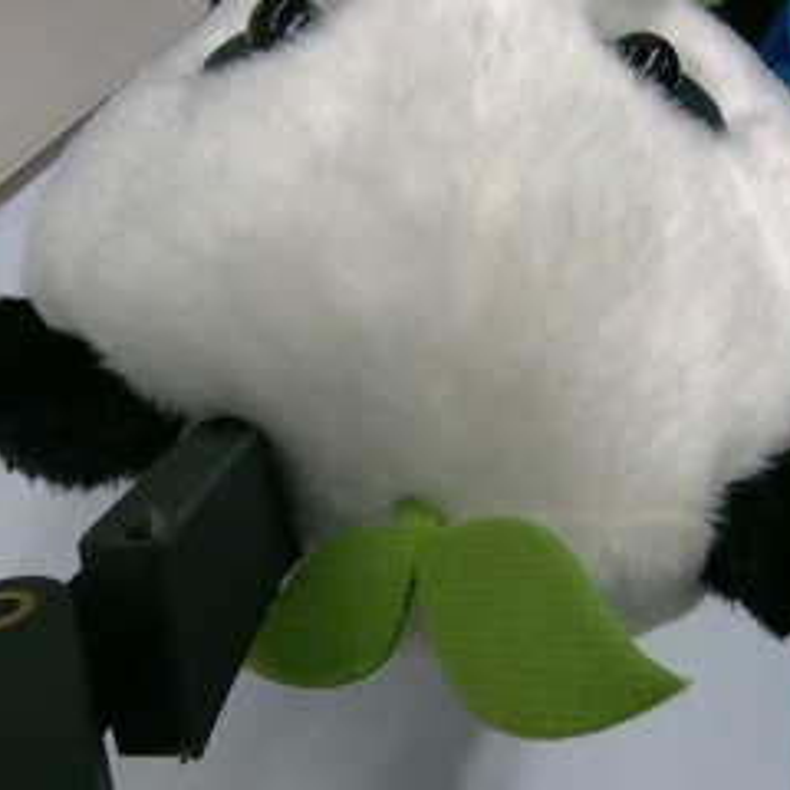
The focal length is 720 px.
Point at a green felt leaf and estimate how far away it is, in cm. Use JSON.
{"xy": [551, 673], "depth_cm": 7.8}
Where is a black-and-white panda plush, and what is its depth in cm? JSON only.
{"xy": [449, 235], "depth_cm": 7.7}
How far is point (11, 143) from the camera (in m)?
0.243
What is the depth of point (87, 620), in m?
0.063
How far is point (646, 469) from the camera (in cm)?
8.0
